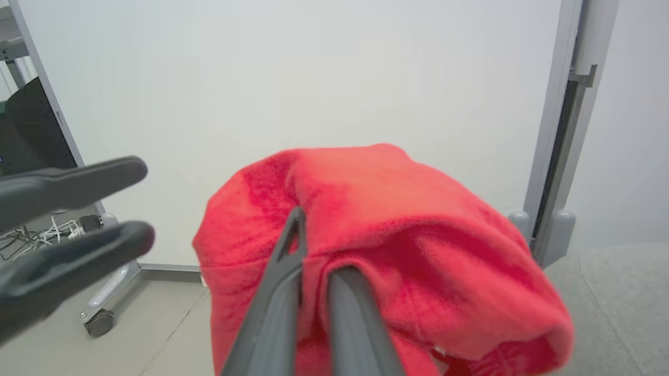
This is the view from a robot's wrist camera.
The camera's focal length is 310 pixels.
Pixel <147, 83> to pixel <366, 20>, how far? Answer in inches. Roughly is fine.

17 in.

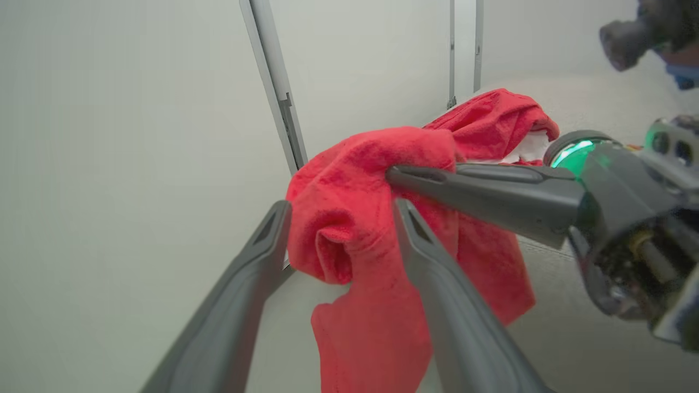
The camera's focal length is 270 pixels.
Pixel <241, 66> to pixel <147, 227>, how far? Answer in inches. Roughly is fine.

15 in.

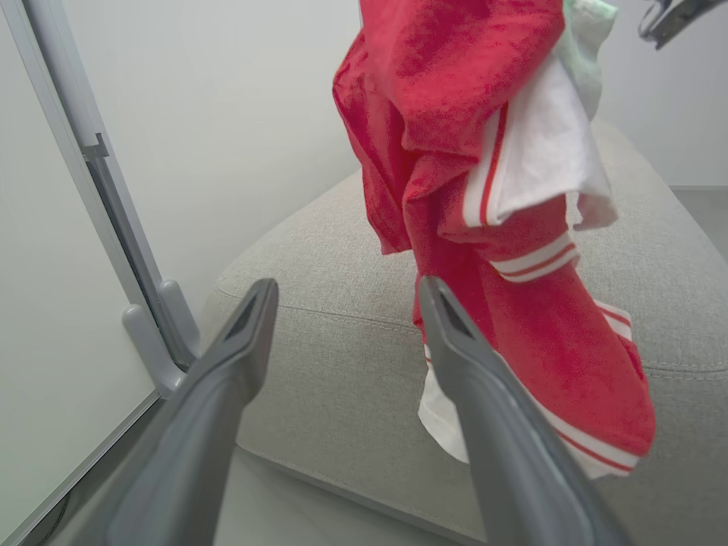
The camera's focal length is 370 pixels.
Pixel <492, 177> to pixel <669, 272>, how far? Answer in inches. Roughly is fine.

10 in.

